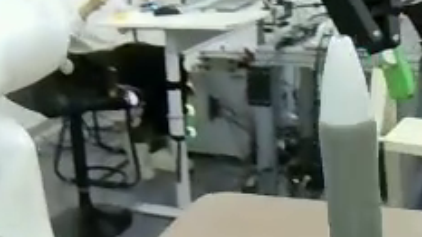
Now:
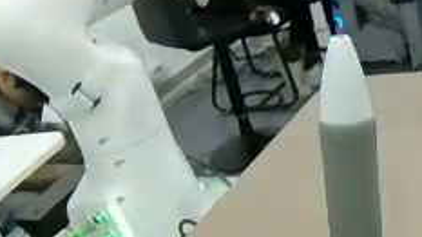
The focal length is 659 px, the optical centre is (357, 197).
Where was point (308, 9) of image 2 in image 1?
[166, 95]
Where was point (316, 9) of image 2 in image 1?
[174, 97]
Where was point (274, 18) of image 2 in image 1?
[132, 99]
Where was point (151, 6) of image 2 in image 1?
hidden
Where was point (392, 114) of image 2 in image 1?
out of view
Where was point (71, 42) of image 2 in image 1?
out of view
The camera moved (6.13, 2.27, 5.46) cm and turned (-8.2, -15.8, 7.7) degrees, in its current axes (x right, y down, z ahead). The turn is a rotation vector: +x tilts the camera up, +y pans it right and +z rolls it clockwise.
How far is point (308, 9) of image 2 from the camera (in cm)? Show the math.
In image 1: (166, 95)
Lens distortion: too large to triangulate
Depth by eye ≈ 245.7 cm
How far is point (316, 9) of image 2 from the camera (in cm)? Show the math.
In image 1: (174, 97)
Lens distortion: too large to triangulate
Depth by eye ≈ 239.0 cm
